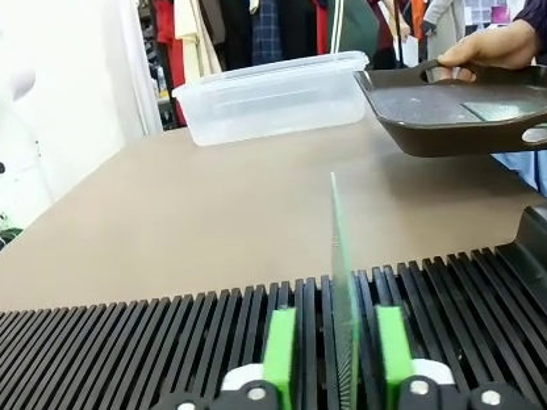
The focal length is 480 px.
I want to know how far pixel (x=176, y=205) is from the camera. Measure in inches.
21.0 inches

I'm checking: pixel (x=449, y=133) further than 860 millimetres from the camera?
no

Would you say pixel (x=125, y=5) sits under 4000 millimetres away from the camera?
yes

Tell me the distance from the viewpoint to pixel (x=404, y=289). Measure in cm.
26.5 centimetres

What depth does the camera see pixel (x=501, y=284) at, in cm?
23.9 centimetres

